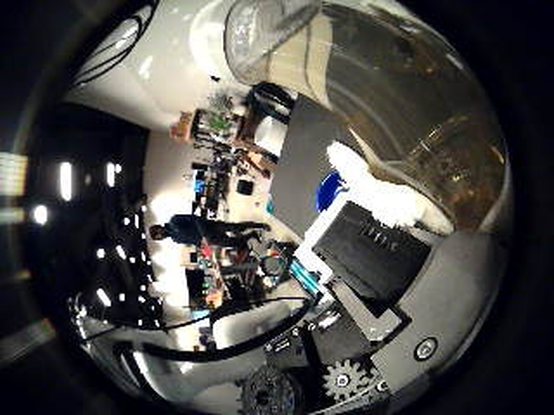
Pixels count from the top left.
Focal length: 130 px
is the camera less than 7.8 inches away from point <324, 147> no
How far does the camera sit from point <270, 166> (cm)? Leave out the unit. 181.4
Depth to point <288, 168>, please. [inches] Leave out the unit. 25.4
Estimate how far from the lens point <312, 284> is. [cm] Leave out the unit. 53.4
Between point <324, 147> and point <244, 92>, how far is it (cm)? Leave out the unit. 107.7
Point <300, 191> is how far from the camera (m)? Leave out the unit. 0.557
